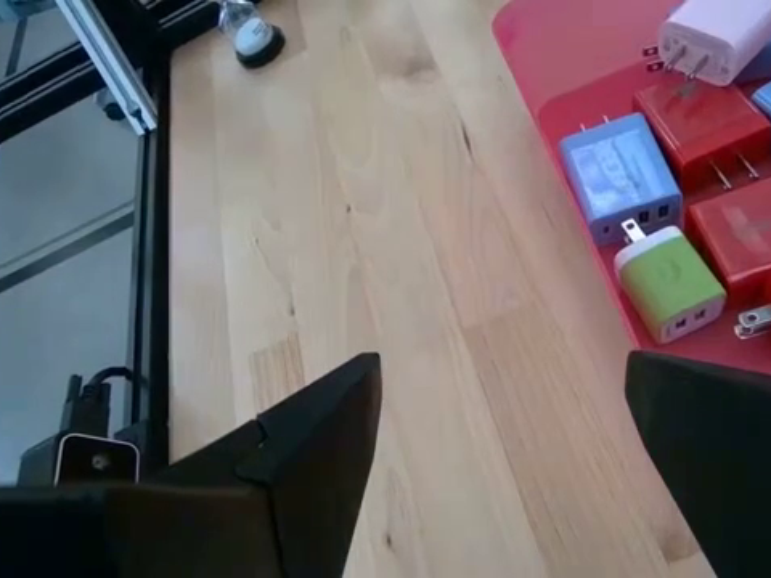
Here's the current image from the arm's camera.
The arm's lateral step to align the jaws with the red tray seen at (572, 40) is 5.3 centimeters right.
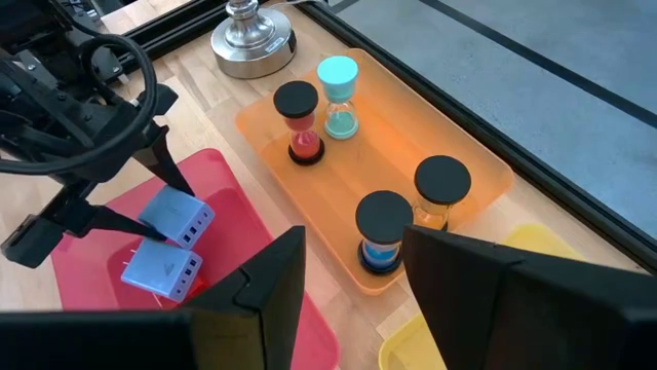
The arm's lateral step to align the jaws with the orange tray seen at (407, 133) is 9.2 centimeters right.
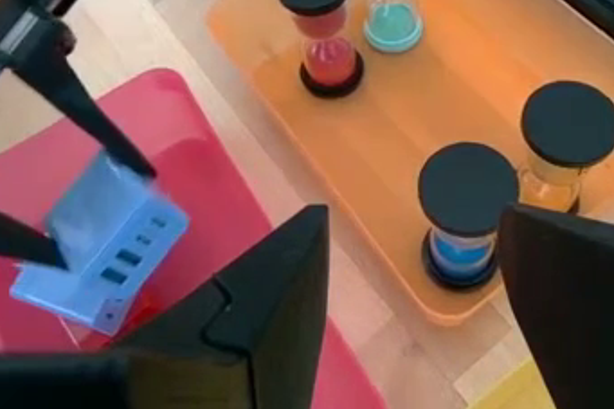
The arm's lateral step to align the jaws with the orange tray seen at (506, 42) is 9.2 centimeters right.
